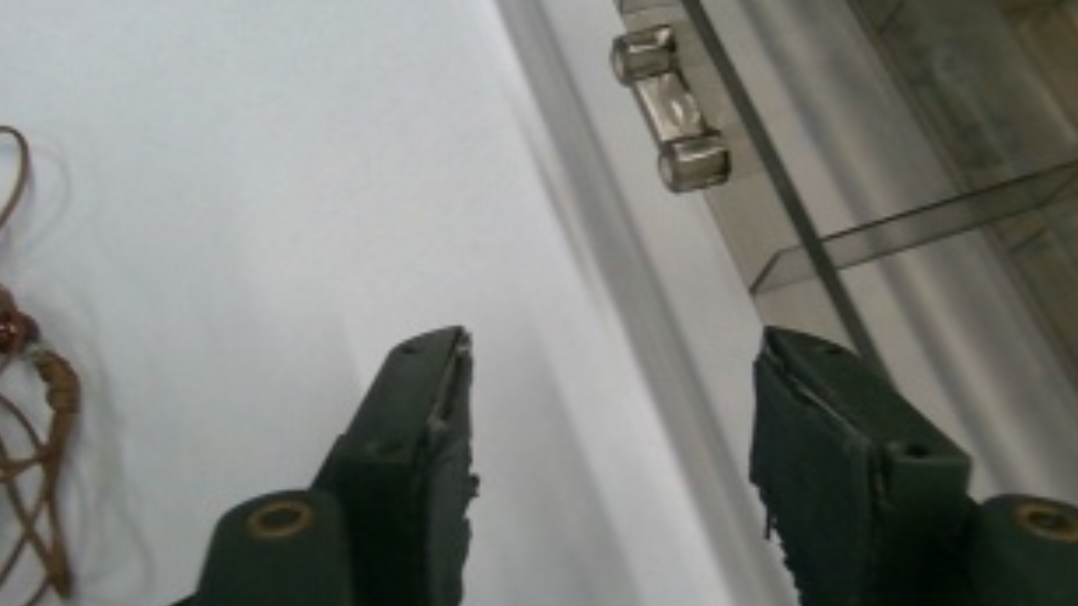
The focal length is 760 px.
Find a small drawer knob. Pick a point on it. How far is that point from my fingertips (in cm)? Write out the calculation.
Where the fingertips would meet: pixel (608, 390), depth ~ 11.2 cm
Small drawer knob: pixel (670, 106), depth ~ 14.2 cm
Forward = object depth - fingertip depth = 14.2 - 11.2 = 3.0 cm
Right of the fingertips ~ 1.4 cm
Down from the fingertips ~ -5.1 cm
Total distance = sqrt(forward**2 + right**2 + down**2) = sqrt(3.0**2 + 1.4**2 + (-5.1)**2) = 6.1 cm
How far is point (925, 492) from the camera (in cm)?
7.0
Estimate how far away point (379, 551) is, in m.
0.08
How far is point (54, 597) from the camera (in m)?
0.13
